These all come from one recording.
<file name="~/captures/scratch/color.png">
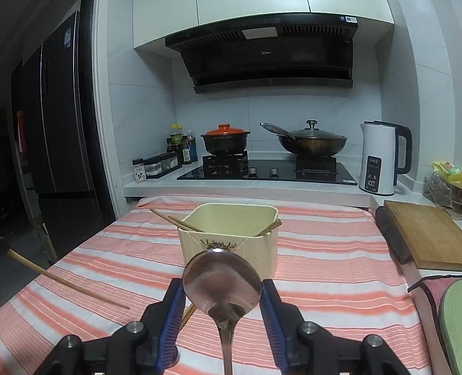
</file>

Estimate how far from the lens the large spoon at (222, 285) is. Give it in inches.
4.1 in.
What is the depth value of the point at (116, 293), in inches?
14.7 in.
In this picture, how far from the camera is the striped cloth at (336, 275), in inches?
15.1 in.
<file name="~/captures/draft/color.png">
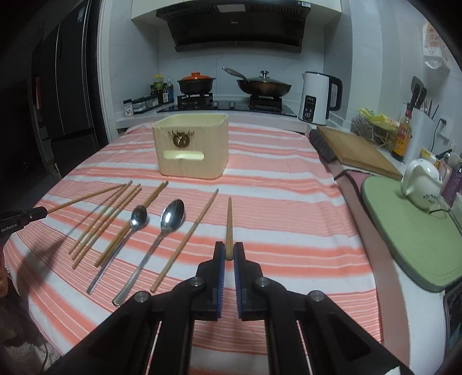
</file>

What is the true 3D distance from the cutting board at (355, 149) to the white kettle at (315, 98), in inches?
13.9 in.
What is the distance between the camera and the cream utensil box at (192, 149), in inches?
14.1 in.
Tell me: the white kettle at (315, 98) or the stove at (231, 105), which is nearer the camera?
The white kettle.
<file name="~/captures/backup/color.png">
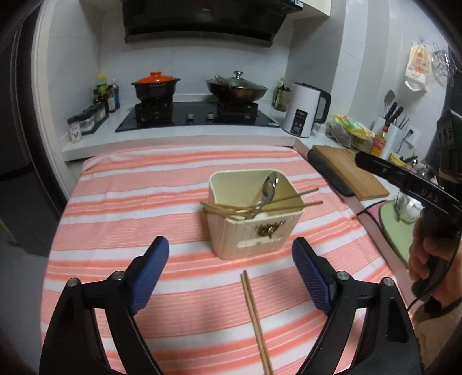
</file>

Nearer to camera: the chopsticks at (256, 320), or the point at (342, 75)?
The chopsticks at (256, 320).
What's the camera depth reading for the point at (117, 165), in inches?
20.2 in.
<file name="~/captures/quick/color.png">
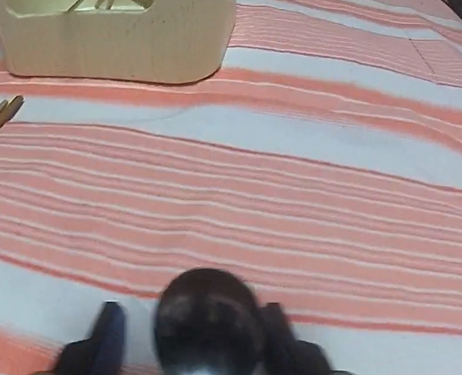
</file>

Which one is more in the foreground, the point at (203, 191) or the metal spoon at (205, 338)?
The metal spoon at (205, 338).
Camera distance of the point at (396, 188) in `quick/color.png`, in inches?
6.6 in.
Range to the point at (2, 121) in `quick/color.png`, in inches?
7.1 in.
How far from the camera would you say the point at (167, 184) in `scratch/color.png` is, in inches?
36.8 in.
